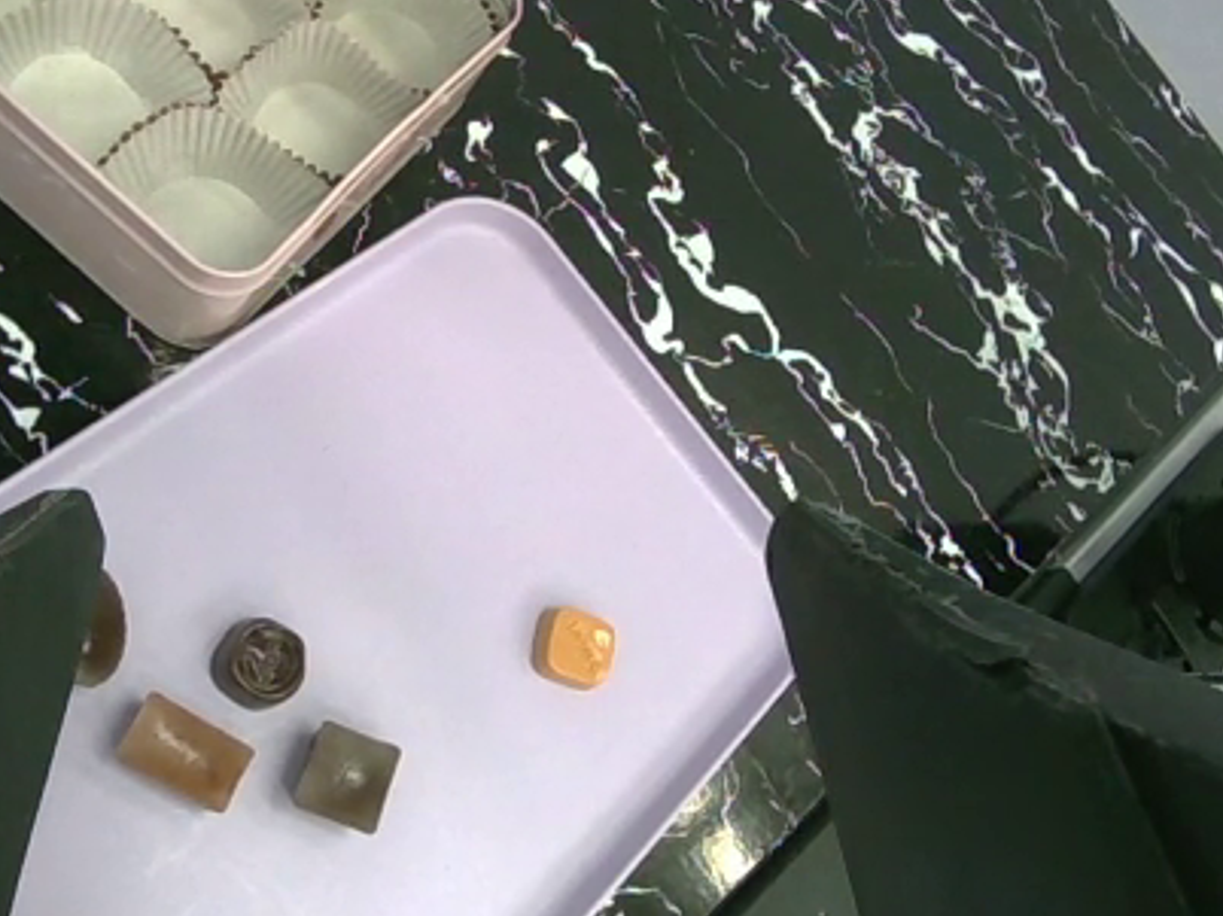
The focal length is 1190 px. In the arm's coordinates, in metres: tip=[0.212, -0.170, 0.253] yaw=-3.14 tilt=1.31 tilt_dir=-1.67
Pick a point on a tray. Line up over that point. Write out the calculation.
Tray: pixel (433, 454)
Where the gripper would land: (145, 734)
Gap right in the picture ~ 0.092 m
Gap up in the picture ~ 0.104 m
Picture right, in the arm's axes = (cos(yaw), sin(yaw)) = (cos(-3.14), sin(-3.14)) = (-1.000, -0.002)
Picture up, in the arm's axes = (-sin(yaw), cos(yaw)) = (0.002, -1.000)
Move = gap right * picture right + gap up * picture up = 0.092 * (-1.000, -0.002) + 0.104 * (0.002, -1.000) = (-0.092, -0.104) m
New position = tip + move = (0.212, -0.170) + (-0.092, -0.104) = (0.120, -0.274) m
Length of the move = sqrt((-0.092)**2 + (-0.104)**2) = 0.139 m
Lined up before the move (within 0.02 m)? 0.139 >= 0.02, so no
